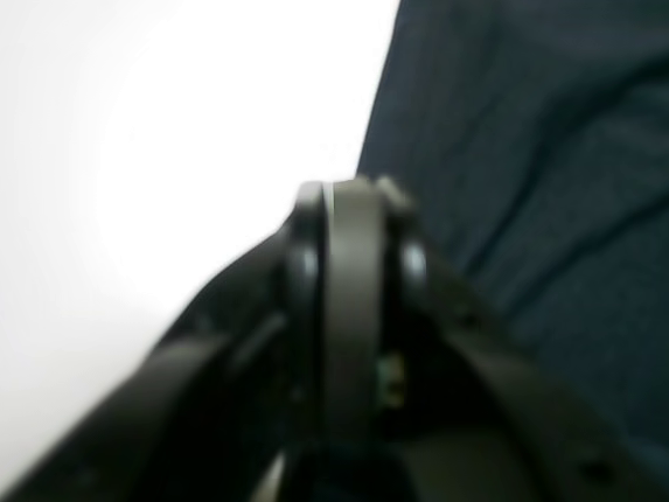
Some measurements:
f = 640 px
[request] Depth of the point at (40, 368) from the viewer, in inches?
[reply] About 7.5 in.
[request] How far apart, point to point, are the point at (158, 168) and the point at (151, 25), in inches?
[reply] About 2.0 in.
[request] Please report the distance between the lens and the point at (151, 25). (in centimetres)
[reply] About 22.1 cm.
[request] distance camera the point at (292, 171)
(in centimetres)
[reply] About 22.0 cm.
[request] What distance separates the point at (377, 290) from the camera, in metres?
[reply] About 0.098 m.
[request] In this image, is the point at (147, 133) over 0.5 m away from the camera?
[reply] Nope.
